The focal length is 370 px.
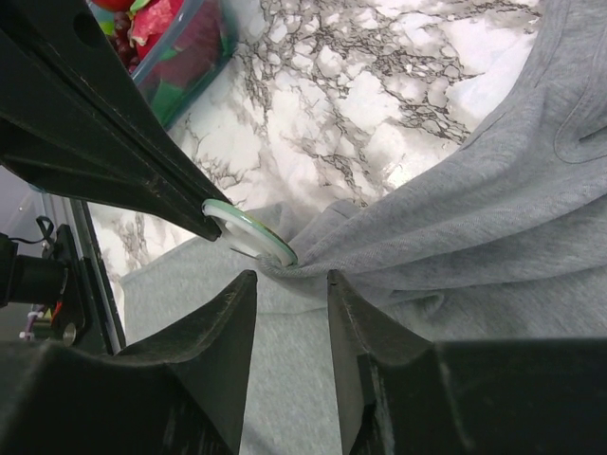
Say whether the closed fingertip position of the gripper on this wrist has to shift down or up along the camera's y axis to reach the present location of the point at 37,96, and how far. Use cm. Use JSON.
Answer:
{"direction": "up", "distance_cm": 5.6}

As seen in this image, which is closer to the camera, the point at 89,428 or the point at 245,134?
the point at 89,428

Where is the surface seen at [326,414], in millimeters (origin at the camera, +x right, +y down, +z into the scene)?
(15, 130, 260)

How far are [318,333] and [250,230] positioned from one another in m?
0.16

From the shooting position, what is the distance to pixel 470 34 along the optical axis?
272mm

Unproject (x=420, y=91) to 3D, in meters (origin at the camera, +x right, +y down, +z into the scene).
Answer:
(0.088, -0.106, 0.284)

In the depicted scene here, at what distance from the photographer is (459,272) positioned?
200 millimetres

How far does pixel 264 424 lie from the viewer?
0.29 metres

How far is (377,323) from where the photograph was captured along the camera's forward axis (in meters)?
0.09

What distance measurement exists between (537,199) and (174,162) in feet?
0.54

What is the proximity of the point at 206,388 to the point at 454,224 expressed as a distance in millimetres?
141

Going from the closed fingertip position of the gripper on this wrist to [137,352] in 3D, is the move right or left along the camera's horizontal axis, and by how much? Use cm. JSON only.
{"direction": "left", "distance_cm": 2.7}

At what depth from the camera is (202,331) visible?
0.283ft

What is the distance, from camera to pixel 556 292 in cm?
20.0

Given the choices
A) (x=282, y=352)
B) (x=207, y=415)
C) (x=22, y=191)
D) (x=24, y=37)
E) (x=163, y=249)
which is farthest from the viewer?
(x=22, y=191)

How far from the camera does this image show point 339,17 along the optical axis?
1.158ft

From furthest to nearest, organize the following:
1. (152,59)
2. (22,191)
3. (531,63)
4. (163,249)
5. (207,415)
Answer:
(22,191) → (163,249) → (152,59) → (531,63) → (207,415)

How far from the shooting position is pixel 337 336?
102 millimetres

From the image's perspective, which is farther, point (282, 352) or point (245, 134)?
point (245, 134)

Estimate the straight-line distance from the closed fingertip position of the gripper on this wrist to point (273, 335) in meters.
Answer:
0.17

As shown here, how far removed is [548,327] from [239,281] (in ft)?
0.56

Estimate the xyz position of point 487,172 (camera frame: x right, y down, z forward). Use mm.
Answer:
(90, -28, 183)

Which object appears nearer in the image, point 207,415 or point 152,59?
point 207,415

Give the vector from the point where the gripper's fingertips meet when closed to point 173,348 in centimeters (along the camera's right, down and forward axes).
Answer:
(-2.1, 0.4, -7.4)

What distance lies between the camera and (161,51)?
0.37 metres

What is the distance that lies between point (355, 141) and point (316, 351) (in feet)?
0.55

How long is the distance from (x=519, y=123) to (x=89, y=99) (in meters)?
0.20
